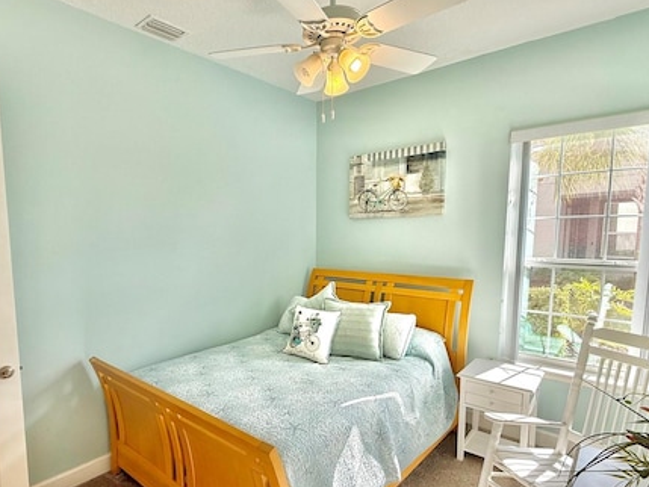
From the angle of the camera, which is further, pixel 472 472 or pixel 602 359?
pixel 472 472

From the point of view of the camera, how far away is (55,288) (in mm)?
2056

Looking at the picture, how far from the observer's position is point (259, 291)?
333 centimetres

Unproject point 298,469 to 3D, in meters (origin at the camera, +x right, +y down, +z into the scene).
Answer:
(-0.11, 0.91, 1.51)

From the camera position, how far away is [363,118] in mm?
3630

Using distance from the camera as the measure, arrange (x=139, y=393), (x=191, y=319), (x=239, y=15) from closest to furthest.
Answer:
(x=139, y=393)
(x=239, y=15)
(x=191, y=319)

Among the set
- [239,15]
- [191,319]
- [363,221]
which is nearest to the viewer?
[239,15]

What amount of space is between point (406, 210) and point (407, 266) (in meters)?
0.46

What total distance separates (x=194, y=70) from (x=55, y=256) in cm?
160

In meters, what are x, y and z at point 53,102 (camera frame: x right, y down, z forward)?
(-1.51, -0.78, 2.09)

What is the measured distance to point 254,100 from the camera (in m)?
3.28

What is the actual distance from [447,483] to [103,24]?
11.4 ft

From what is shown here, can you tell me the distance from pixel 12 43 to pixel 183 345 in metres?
2.03

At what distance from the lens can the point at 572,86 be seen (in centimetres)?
277

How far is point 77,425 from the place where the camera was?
214cm

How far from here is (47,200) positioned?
2038 millimetres

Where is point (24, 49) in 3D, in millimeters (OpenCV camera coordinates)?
(-1589, -1022, 1984)

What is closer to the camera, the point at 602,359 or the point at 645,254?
the point at 602,359

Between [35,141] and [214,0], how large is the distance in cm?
123

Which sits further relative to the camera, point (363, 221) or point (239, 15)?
point (363, 221)

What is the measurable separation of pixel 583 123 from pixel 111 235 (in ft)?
9.85

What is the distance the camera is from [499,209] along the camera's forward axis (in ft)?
9.83

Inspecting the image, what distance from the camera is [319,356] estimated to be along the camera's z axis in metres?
2.58
